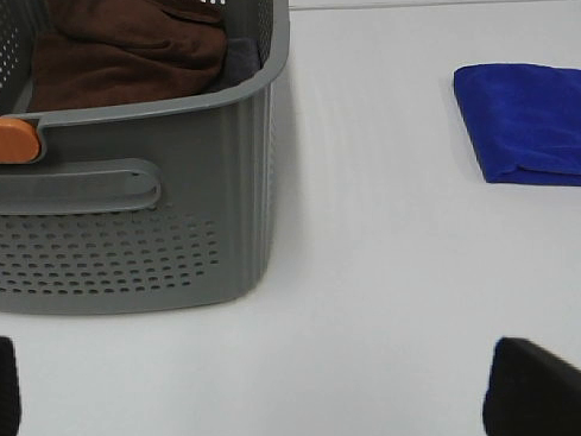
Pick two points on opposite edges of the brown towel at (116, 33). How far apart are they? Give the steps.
Actual span ≈ 17.0 cm
Edges: (35, 40), (224, 26)
Apparent span = √((224 - 35)² + (40 - 26)²) = 190 px
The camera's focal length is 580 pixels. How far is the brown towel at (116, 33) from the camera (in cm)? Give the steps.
Distance = focal length · actual span / apparent span = 580 · 17.0 / 190 = 51.9 cm
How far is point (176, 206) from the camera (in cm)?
30.3
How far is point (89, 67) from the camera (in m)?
0.50
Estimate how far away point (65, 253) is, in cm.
33.4
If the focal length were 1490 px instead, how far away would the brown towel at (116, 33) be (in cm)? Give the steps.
Distance = focal length · actual span / apparent span = 1490 · 17.0 / 190 = 133.3 cm
